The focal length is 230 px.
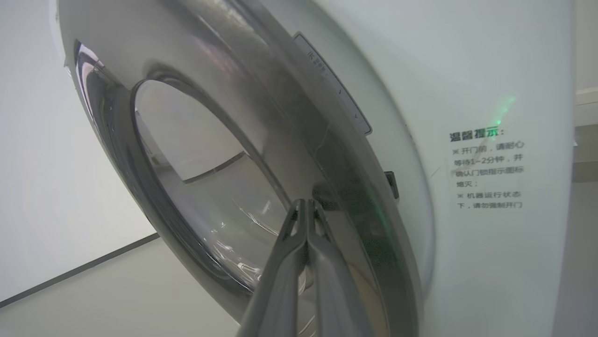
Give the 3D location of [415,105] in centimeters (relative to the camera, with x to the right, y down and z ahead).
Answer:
(5.5, -2.9, 10.7)

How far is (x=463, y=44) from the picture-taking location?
0.09 m

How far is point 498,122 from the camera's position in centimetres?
9.3

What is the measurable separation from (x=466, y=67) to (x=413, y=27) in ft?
0.09

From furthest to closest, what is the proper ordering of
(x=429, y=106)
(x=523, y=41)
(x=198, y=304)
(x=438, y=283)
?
(x=198, y=304) → (x=438, y=283) → (x=429, y=106) → (x=523, y=41)

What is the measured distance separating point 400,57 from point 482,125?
46mm

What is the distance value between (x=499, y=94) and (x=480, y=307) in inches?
5.08

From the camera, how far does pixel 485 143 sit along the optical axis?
3.89 inches

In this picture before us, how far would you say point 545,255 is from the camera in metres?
0.10

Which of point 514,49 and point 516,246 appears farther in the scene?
point 516,246

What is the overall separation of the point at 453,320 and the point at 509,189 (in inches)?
4.26

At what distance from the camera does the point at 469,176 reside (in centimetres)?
10.8

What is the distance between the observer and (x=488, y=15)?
0.08m

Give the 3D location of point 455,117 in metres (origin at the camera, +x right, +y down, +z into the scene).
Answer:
(0.070, -0.022, 0.101)

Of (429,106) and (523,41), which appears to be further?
(429,106)

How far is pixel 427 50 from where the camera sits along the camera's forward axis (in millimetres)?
96

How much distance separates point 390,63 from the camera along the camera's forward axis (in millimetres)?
106

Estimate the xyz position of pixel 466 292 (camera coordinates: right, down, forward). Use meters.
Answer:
(0.103, 0.077, 0.137)

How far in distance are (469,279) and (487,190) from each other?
0.06 meters

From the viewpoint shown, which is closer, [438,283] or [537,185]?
[537,185]

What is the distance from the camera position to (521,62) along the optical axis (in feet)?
0.27

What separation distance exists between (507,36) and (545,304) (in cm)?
13.7

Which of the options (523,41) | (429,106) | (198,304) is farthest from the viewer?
(198,304)
